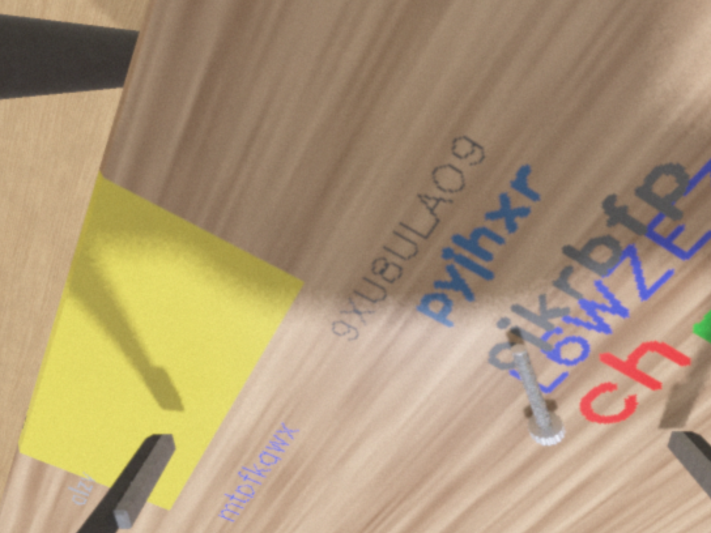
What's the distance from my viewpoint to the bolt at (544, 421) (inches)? About 3.3 in
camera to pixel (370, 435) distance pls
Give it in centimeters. About 9.7 cm
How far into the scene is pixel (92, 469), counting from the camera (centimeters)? About 10.9 cm
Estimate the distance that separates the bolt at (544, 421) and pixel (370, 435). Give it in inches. About 1.5 in
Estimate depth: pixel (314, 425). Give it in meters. About 0.097 m
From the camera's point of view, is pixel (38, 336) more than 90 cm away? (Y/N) Y
